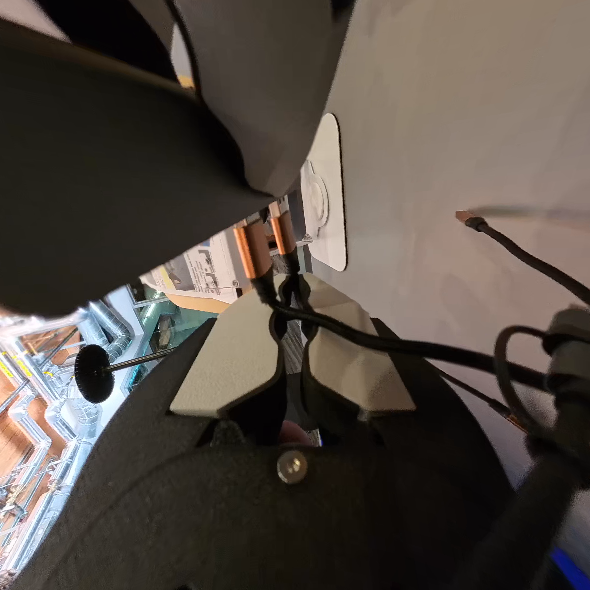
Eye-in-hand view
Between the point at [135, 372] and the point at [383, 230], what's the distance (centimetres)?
403.2

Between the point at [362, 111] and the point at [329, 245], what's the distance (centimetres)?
20.3

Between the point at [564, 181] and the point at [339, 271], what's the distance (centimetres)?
31.1

